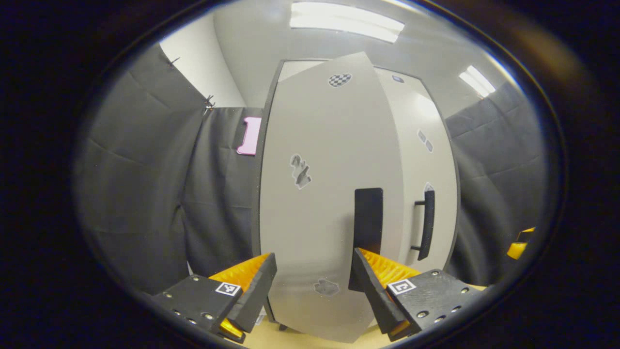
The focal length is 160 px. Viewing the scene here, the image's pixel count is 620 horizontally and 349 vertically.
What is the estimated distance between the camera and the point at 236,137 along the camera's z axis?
105.7 centimetres

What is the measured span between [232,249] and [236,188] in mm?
492

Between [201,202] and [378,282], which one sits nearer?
[378,282]

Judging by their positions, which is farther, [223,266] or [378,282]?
[223,266]

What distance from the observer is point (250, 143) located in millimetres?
1089

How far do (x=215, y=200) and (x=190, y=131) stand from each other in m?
0.622

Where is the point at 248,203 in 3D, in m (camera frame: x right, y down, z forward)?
(-0.425, 0.210, 0.971)

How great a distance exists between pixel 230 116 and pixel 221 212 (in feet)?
2.866

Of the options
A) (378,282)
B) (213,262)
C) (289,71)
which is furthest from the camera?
(213,262)

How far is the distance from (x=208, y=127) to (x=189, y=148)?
0.839ft

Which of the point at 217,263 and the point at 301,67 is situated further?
the point at 217,263

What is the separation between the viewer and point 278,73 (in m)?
0.413

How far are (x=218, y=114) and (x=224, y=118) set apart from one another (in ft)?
0.310

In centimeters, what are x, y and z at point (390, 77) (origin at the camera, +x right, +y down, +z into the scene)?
(27.4, -38.8, 38.1)

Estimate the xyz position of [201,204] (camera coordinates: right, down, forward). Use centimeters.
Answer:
(-74.6, 22.2, 84.4)

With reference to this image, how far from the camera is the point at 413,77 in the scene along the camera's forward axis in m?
0.384

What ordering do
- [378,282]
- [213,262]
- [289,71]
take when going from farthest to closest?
[213,262] > [289,71] > [378,282]

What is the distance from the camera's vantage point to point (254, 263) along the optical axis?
0.118 meters

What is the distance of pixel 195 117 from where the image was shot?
87.3cm

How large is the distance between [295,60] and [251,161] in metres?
0.818

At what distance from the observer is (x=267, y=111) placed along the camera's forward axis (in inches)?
13.79

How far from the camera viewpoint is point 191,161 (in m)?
0.874

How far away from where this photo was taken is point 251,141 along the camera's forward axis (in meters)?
1.092
